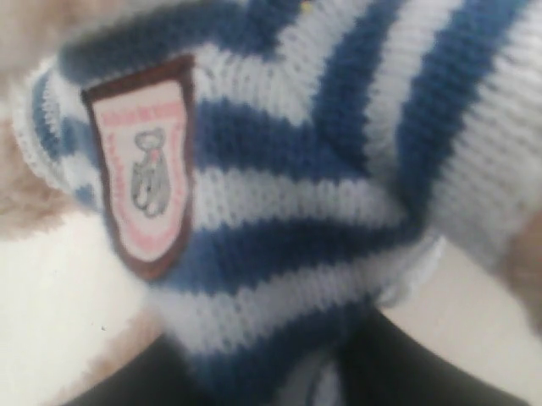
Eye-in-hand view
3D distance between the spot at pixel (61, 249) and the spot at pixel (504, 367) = 0.280 m.
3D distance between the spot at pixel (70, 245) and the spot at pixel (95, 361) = 0.094 m.
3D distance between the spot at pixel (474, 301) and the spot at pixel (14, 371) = 0.372 m.
